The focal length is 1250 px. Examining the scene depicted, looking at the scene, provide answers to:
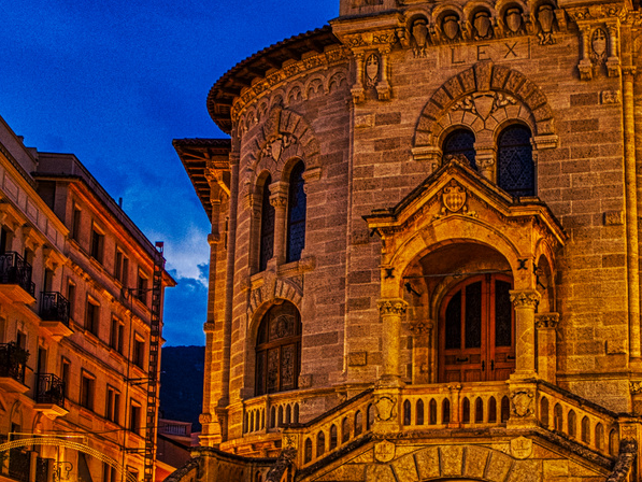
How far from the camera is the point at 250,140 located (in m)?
33.4

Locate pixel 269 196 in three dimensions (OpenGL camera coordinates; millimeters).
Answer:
(-1275, 1109, -32101)

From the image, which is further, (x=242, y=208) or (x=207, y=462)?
(x=242, y=208)

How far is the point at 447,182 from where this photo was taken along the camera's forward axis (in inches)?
1006

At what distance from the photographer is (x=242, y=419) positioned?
101 ft

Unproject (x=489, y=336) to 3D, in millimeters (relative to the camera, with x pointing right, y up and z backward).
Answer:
(3701, -2080, -27212)

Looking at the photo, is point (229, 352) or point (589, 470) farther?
point (229, 352)

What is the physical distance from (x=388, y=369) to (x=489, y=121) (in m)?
6.63

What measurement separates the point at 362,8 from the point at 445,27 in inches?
84.1

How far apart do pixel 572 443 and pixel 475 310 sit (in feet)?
18.3

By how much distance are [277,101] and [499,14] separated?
661 cm

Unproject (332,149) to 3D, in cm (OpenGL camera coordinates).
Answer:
(31, 219, -3042)

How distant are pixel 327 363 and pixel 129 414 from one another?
33480 mm

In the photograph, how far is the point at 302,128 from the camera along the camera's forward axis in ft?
103

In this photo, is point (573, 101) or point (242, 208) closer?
point (573, 101)

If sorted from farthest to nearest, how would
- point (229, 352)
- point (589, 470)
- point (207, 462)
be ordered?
point (229, 352), point (207, 462), point (589, 470)

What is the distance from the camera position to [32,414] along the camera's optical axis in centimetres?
4782

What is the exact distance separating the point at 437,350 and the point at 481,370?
115cm

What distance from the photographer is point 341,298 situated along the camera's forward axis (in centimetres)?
2890

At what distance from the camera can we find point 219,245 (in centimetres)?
3591

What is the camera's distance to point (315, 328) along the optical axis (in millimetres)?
29140

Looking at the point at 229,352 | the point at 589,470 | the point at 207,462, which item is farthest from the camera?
the point at 229,352

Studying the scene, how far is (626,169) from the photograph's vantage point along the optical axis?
2683 centimetres
